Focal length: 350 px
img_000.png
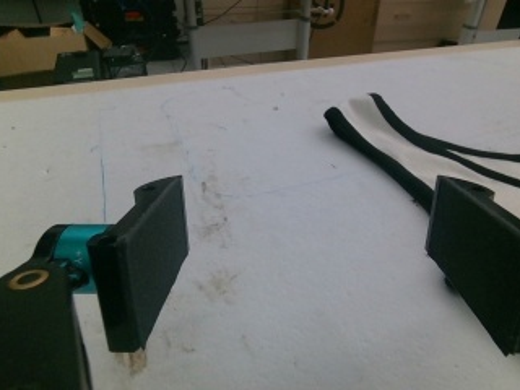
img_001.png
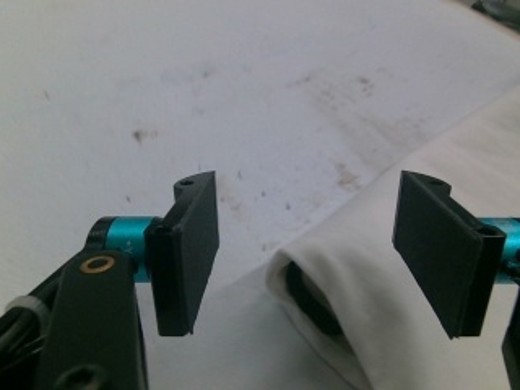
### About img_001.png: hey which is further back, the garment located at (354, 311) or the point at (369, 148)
The point at (369, 148)

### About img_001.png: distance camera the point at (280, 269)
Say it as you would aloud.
Fourteen centimetres

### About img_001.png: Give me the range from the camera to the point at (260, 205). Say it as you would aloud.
Seventeen centimetres

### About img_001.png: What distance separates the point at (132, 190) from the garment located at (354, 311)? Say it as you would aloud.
Eleven centimetres

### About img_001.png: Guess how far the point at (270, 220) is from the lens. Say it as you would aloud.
Seventeen centimetres

